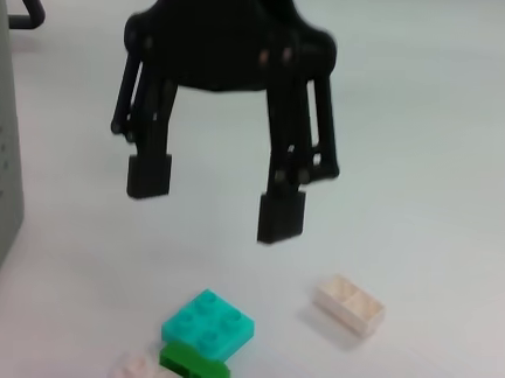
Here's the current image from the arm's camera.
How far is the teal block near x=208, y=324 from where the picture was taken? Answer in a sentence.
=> From the viewpoint of this photo, the teal block near x=208, y=324 is 12.9 inches away.
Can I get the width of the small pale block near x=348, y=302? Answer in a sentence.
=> The small pale block near x=348, y=302 is roughly 0.7 inches across.
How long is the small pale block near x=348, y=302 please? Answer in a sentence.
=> At full length, the small pale block near x=348, y=302 measures close to 1.3 inches.
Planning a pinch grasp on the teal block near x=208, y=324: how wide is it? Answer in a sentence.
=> Measured across, the teal block near x=208, y=324 comes to 1.2 inches.
